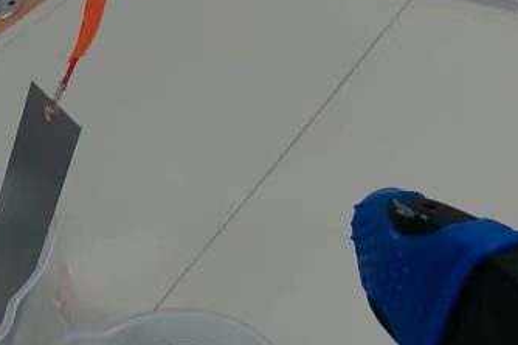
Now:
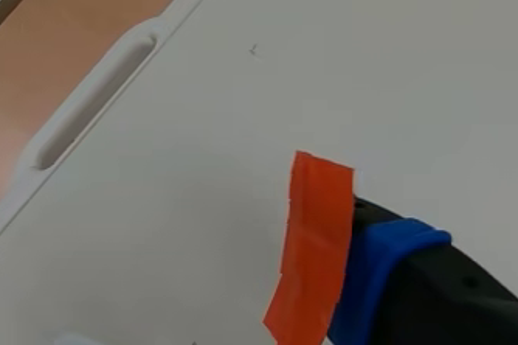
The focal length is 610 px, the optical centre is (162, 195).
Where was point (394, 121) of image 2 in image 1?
[146, 97]
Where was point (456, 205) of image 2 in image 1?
[176, 137]
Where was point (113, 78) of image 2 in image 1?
out of view
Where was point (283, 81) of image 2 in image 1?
[79, 75]
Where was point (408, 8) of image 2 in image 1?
[159, 42]
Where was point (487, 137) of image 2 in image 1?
[196, 105]
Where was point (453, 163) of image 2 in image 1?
[177, 118]
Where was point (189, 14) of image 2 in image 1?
[19, 36]
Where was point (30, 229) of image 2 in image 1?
out of view
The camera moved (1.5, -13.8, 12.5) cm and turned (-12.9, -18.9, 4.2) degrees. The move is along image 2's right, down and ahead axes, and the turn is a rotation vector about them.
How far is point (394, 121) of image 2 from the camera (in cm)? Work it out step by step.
In image 1: (146, 97)
Lens distortion: small
Corrected for the turn = (146, 97) rotated by (12.9, 18.9, -4.2) degrees = (346, -68)
Parallax in y = -68 - 121 = -189 px
Pixels from centre = -68 - 195 = -263 px
Depth = (focal length * move down - pixels from centre * move ahead) / parallax = (610 * (-13.8) - (-263) * 12.5) / (-189) = (-8418 - (-3287.5)) / (-189) = -5130.5 / (-189) = 27.1 cm
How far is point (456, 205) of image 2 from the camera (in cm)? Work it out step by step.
In image 1: (176, 137)
Lens distortion: small
Corrected for the turn = (176, 137) rotated by (12.9, 18.9, -4.2) degrees = (383, -26)
Parallax in y = -26 - 205 = -231 px
Pixels from centre = -26 - 195 = -221 px
Depth = (focal length * move down - pixels from centre * move ahead) / parallax = (610 * (-13.8) - (-221) * 12.5) / (-231) = (-8418 - (-2762.5)) / (-231) = -5655.5 / (-231) = 24.5 cm
